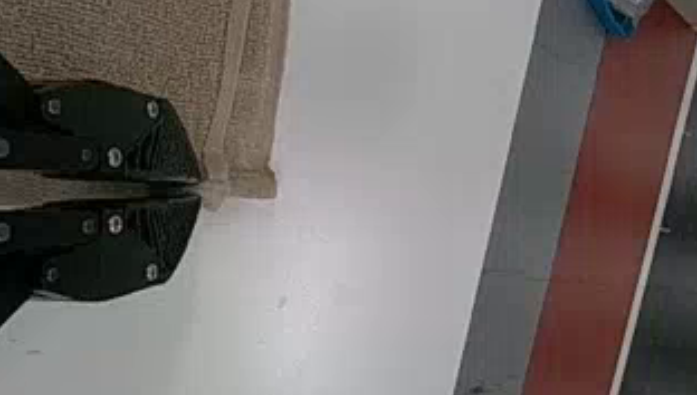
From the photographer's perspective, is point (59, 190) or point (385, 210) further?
point (385, 210)

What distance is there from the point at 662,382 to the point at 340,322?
333.5cm

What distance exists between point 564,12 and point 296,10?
5.659ft

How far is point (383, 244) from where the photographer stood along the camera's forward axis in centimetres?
29.1

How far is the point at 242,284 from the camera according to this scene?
244mm

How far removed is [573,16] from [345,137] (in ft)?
5.774

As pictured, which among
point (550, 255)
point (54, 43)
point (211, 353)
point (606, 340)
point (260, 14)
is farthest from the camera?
point (606, 340)

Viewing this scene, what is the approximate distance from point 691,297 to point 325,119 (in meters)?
3.446

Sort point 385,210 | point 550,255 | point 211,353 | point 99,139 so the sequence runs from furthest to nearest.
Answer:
point 550,255
point 385,210
point 211,353
point 99,139

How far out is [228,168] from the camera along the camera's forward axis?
21.6 cm

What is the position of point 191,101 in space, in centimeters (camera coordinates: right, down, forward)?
(-6.5, -4.0, 20.1)

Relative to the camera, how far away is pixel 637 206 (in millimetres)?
2256

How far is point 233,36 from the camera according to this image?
8.16 inches

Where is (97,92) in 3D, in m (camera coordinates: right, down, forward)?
(-0.076, -0.032, 0.148)

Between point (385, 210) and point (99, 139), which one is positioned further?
point (385, 210)

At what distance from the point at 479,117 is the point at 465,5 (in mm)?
72

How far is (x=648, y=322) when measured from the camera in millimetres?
2571

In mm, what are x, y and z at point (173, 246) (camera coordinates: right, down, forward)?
(-65, 18, 182)

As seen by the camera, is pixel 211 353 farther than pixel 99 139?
Yes

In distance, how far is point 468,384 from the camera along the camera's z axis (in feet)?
5.604

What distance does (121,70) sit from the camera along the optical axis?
18.3 centimetres

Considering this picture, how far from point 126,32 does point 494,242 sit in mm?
1600

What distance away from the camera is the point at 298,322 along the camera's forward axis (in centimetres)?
26.7
